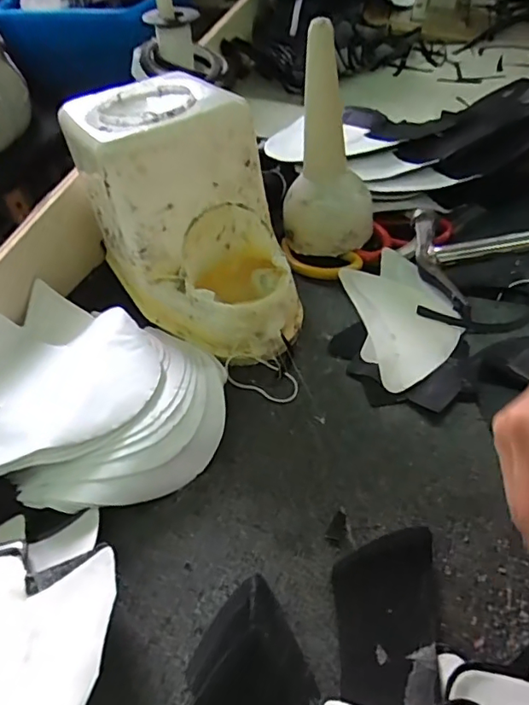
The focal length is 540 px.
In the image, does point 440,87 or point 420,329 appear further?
point 440,87

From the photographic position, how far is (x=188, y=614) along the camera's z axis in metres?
0.320

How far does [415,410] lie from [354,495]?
8.6 centimetres

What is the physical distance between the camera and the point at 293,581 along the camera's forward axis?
12.91 inches

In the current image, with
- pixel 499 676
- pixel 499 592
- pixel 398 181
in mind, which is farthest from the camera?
pixel 398 181

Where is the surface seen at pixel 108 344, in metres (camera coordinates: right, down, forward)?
(-0.124, -0.006, 0.429)

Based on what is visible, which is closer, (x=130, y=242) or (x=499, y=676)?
(x=499, y=676)

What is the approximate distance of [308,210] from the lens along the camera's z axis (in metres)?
0.520

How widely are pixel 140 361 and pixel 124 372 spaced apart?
0.016 metres

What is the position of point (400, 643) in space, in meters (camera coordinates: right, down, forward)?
(0.074, 0.158, 0.293)

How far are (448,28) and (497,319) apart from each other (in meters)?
0.680

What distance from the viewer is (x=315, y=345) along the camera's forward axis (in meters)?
0.464

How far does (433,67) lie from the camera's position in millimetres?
836

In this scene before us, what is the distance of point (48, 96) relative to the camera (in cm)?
177.6

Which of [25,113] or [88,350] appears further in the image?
[25,113]

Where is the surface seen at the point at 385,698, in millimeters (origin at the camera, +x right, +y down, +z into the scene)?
(60, 172, 268)

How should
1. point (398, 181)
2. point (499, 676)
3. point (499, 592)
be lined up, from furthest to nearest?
1. point (398, 181)
2. point (499, 592)
3. point (499, 676)

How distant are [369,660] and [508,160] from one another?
507 millimetres

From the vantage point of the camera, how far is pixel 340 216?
20.56 inches

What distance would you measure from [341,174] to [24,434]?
36.5 centimetres

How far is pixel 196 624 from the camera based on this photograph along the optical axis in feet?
1.035

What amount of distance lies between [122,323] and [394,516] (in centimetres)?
26.2

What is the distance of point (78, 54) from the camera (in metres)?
1.606
